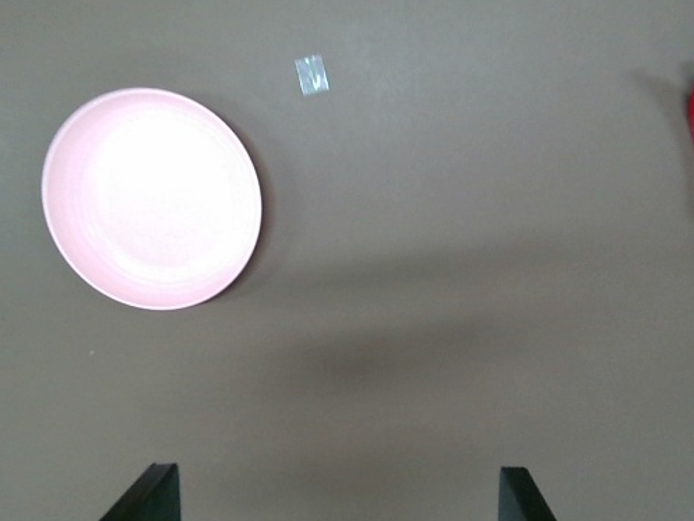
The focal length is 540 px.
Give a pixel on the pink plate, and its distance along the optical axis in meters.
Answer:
(151, 199), 0.514 meters

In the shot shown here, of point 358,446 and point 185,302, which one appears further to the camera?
point 358,446

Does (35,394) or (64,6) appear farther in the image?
(35,394)

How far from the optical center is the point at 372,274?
20.39 inches

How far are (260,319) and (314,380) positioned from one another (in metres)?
0.082

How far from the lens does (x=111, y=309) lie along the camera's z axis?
54.1 centimetres

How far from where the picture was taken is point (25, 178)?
52.3 cm

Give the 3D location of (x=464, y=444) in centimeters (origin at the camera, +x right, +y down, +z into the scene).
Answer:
(12.0, 18.9, 54.4)

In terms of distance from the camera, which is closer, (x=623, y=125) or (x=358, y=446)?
(x=623, y=125)

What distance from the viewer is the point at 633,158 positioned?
0.483 meters

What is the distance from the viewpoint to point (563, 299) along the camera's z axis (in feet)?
1.673

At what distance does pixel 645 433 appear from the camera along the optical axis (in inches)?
20.81

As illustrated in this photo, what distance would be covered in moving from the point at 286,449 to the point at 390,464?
10.8cm

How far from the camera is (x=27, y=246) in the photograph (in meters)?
0.535

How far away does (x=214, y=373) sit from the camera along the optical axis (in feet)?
1.794

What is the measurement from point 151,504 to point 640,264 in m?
0.494

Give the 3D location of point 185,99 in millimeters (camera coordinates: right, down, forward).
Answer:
(-139, -138, 475)

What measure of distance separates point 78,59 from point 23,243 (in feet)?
0.599

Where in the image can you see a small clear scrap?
[312,76]
